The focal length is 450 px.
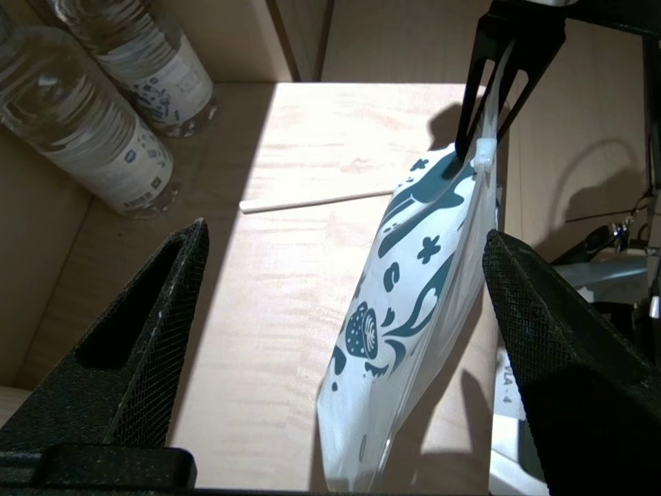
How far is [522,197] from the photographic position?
1136mm

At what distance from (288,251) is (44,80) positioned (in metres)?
0.20

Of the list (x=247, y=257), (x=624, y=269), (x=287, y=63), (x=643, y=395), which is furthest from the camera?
(x=624, y=269)

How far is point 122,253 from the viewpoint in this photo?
0.38 m

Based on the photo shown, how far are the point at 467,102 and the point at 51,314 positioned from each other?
1.168 ft

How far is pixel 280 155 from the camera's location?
388mm

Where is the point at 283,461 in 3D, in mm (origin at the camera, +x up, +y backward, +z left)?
(-139, -287, 32)

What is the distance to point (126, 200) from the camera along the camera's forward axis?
0.35 meters

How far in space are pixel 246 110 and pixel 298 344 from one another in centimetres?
22.6

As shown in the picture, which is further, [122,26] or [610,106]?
[610,106]

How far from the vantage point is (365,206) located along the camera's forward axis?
35.4cm

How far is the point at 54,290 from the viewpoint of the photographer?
374 millimetres

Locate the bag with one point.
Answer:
[412,288]

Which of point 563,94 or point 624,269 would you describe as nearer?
point 624,269

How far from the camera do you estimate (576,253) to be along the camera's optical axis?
84.5cm

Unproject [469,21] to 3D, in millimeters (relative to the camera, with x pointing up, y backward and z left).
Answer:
(710, -1440, -433)

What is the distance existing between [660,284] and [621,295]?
0.37m

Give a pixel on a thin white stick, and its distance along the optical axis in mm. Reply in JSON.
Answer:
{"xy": [316, 201], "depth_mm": 359}

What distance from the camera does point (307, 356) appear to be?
0.31 meters
